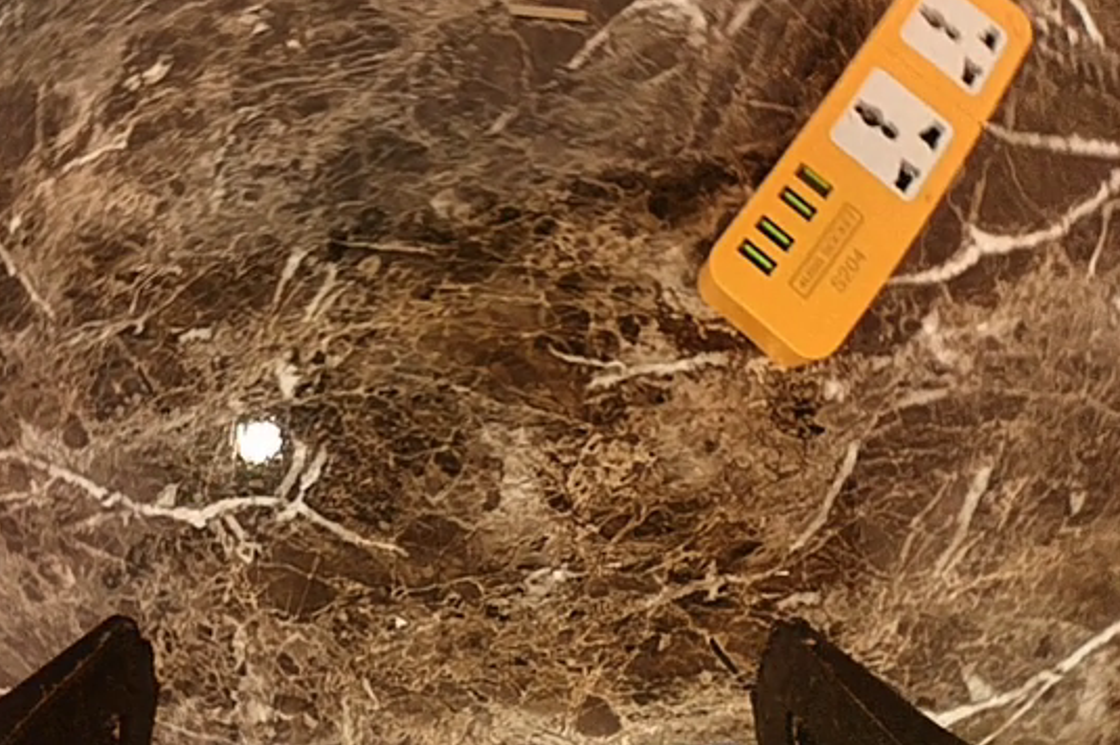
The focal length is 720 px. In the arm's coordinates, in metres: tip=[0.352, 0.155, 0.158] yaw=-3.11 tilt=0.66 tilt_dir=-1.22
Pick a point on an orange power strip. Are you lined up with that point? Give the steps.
Orange power strip: at (813, 247)
Where the gripper would land, going straight down: (561, 531)
Offset right in the picture ≈ 0.082 m
Offset up in the picture ≈ 0.087 m
Picture right, in the arm's axes = (cos(yaw), sin(yaw)) = (cos(-3.11), sin(-3.11)) = (-1.000, -0.032)
Picture up, in the arm's axes = (-sin(yaw), cos(yaw)) = (0.032, -1.000)
Move = offset right × picture right + offset up × picture up = 0.082 × (-1.000, -0.032) + 0.087 × (0.032, -1.000) = (-0.079, -0.090) m
Target = tip + move = (0.352, 0.155) + (-0.079, -0.090) = (0.273, 0.065) m
Length of the move = √((-0.079)² + (-0.090)²) = 0.120 m
Lined up (within 0.02 m)? 0.120 ≥ 0.02, so no
